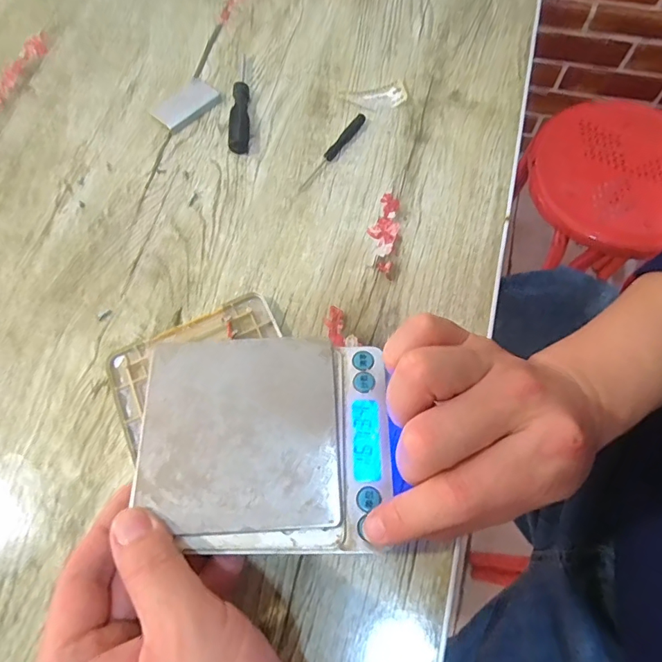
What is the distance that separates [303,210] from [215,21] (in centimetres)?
21.8

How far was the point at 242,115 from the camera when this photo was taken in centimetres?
36.0

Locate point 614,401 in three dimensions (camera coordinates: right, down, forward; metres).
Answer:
(0.156, 0.039, 0.259)

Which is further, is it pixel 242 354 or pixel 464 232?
pixel 464 232

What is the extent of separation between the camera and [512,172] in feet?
1.11

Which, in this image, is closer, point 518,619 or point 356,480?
point 356,480

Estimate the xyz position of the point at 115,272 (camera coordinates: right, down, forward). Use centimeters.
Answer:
(-14.7, -4.0, 32.2)

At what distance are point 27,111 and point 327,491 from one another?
38.4cm

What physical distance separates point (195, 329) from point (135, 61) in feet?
0.86

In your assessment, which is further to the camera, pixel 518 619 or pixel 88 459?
pixel 518 619

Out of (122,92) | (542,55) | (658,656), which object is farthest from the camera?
(542,55)

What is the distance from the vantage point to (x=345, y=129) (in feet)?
1.16

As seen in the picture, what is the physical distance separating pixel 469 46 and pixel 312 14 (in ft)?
0.46

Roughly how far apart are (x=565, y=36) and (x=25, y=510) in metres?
1.24

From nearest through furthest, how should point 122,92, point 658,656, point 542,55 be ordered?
1. point 658,656
2. point 122,92
3. point 542,55

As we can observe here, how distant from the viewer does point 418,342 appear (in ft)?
0.70

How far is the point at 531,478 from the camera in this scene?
185 mm

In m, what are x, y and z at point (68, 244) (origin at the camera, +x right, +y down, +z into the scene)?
(-0.185, -0.061, 0.331)

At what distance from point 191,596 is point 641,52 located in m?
1.29

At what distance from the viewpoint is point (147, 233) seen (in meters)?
0.33

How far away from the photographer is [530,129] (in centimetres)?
126.8

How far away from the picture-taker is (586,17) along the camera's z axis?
960mm

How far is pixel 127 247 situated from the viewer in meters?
0.33
